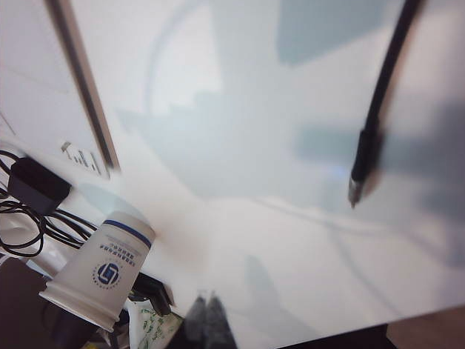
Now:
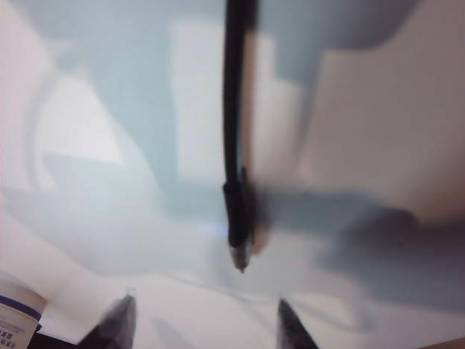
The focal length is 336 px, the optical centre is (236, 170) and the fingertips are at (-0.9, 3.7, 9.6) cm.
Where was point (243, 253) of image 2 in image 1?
[361, 188]
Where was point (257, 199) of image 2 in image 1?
[381, 146]
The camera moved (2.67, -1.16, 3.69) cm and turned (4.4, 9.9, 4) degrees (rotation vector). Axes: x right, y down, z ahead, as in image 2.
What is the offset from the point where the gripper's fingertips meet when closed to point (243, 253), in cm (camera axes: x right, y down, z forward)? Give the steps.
In image 1: (361, 188)
Lens distortion: small
Corrected for the turn = (361, 188) rotated by (-4.4, -9.9, -4) degrees = (301, 206)
Parallax in x = 301 - 243 = 58 px
Pixels from centre = 301 - 236 = 65 px
Depth = (focal length * move right - pixels from centre * move ahead) / parallax = (336 * 2.67 - 65 * 3.69) / 58 = (897.12 - 239.85) / 58 = 657.27 / 58 = 11.3 cm
Right of the camera = (x - centre x) * depth / focal length = (243 - 236) * 11.3 / 336 = 0.2 cm
Down from the camera = (y - centre y) * depth / focal length = (253 - 170) * 11.3 / 336 = 2.8 cm
Offset = (right, down, depth) - fingertips = (0.2, 2.8, 11.3) - (-0.9, 3.7, 9.6) = (1.1, -0.9, 1.7) cm
Would the fingertips close on that exact spot? no
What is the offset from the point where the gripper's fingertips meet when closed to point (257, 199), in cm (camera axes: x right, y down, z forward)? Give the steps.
In image 1: (381, 146)
Lens distortion: small
Corrected for the turn = (381, 146) rotated by (-4.4, -9.9, -4) degrees = (315, 165)
Parallax in x = 315 - 257 = 58 px
Pixels from centre = 315 - 236 = 79 px
Depth = (focal length * move right - pixels from centre * move ahead) / parallax = (336 * 2.67 - 79 * 3.69) / 58 = (897.12 - 291.51) / 58 = 605.61 / 58 = 10.4 cm
Right of the camera = (x - centre x) * depth / focal length = (257 - 236) * 10.4 / 336 = 0.7 cm
Down from the camera = (y - centre y) * depth / focal length = (199 - 170) * 10.4 / 336 = 0.9 cm
Offset = (right, down, depth) - fingertips = (0.7, 0.9, 10.4) - (-0.9, 3.7, 9.6) = (1.6, -2.8, 0.8) cm
Would the fingertips close on that exact spot? no
